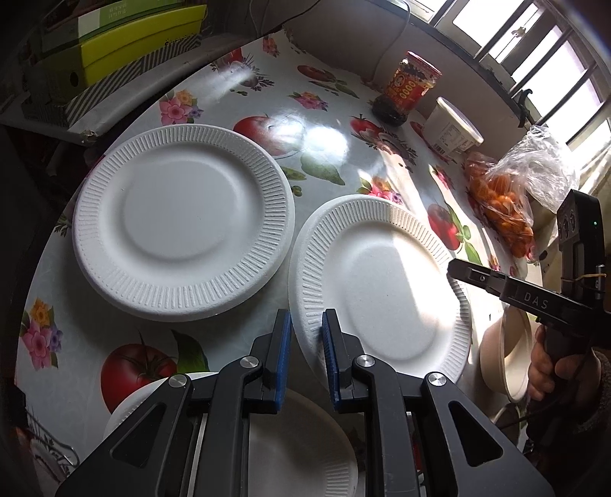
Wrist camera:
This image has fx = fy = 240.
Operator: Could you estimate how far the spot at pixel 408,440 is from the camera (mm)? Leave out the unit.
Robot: 42
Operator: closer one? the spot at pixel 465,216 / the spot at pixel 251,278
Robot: spot at pixel 251,278
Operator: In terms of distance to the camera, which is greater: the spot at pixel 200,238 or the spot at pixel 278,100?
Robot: spot at pixel 278,100
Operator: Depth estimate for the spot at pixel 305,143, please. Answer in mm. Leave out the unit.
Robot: 236
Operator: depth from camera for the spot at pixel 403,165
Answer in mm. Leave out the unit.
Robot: 289
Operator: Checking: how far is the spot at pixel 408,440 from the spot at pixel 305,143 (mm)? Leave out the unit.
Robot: 260
